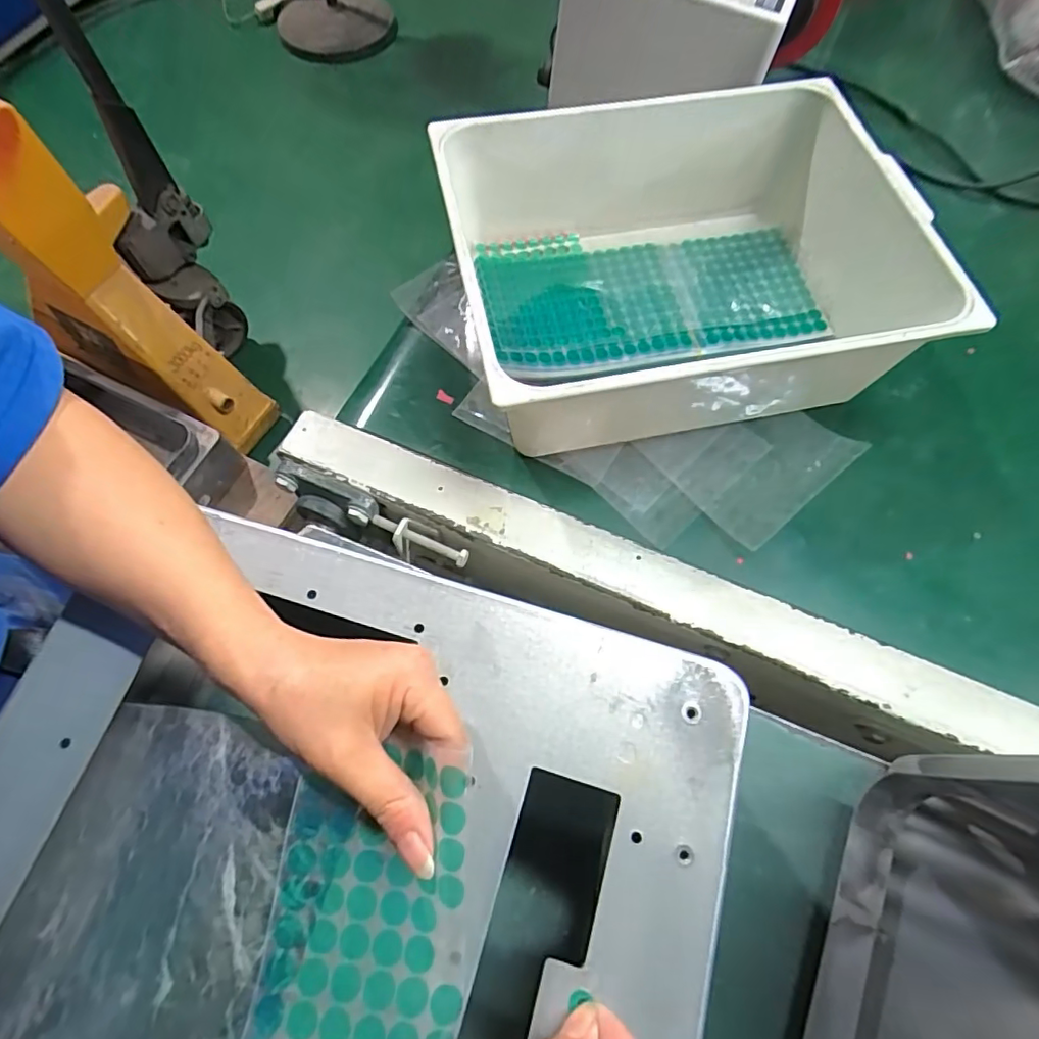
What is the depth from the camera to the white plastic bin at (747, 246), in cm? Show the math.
Edges: (465, 296), (933, 214)
Actual span across the line of sight: about 40.1 cm
Apparent span = sqrt((933 - 465)^2 + (296 - 214)^2) = 475 px
Focal length: about 570 px
Distance = focal length * actual span / apparent span = 570 * 40.1 / 475 = 48.1 cm
